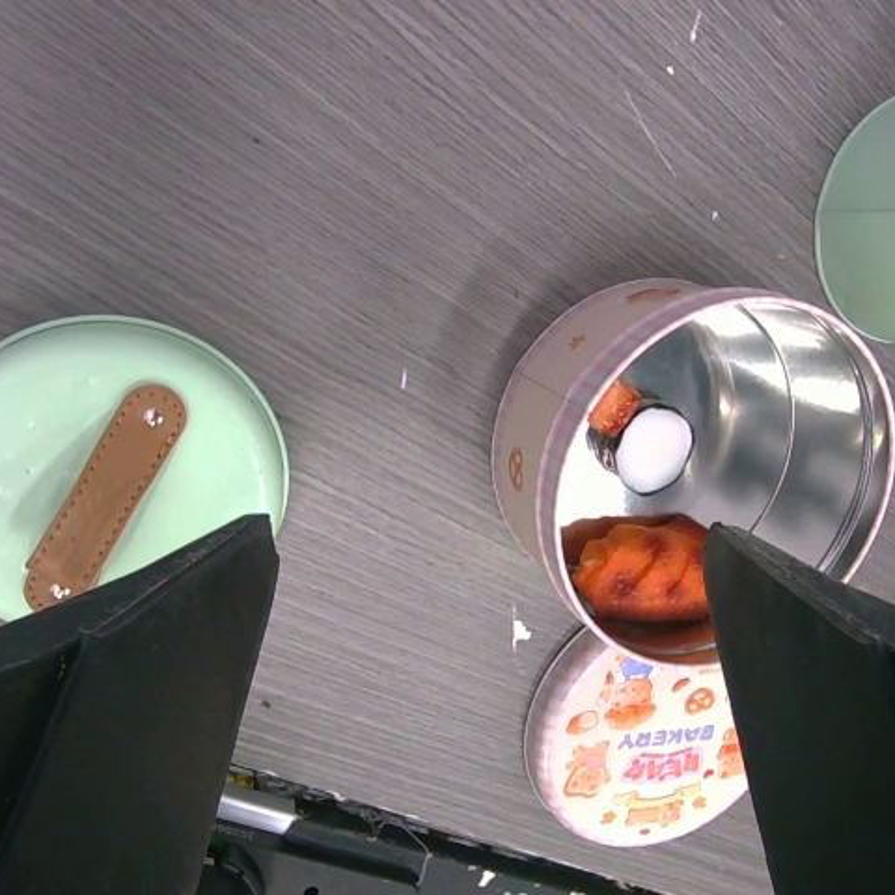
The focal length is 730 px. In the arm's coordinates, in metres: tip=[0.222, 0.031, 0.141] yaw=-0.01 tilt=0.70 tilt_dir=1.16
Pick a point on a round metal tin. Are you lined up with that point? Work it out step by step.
Round metal tin: pixel (633, 754)
Going straight down, the gripper lands at: (380, 413)
Gap right in the picture ≈ 0.110 m
Gap up in the picture ≈ -0.163 m
Picture right, in the arm's axes = (cos(yaw), sin(yaw)) = (cos(-0.01), sin(-0.01)) = (1.000, -0.010)
Picture up, in the arm's axes = (-sin(yaw), cos(yaw)) = (0.010, 1.000)
Move = gap right * picture right + gap up * picture up = 0.110 * (1.000, -0.010) + (-0.163) * (0.010, 1.000) = (0.108, -0.164) m
New position = tip + move = (0.222, 0.031) + (0.108, -0.164) = (0.330, -0.133) m
Distance to move = sqrt(0.108^2 + (-0.164)^2) = 0.196 m
Lined up (within 0.02 m)? 0.196 >= 0.02, so no
